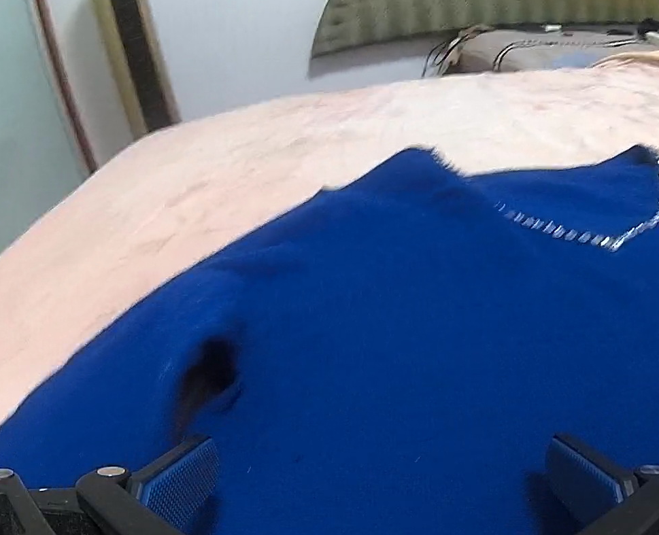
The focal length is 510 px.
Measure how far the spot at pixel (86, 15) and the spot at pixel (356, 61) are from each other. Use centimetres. 81.4 centimetres
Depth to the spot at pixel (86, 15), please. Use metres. 1.230 metres
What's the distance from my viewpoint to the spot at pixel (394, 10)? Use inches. 49.9 inches
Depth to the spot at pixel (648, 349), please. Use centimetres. 17.1 centimetres
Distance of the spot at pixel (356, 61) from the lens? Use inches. 53.7 inches
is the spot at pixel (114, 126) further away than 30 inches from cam yep
